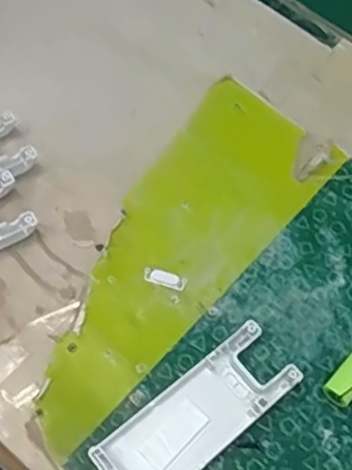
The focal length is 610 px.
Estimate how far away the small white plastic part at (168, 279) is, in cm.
33.3
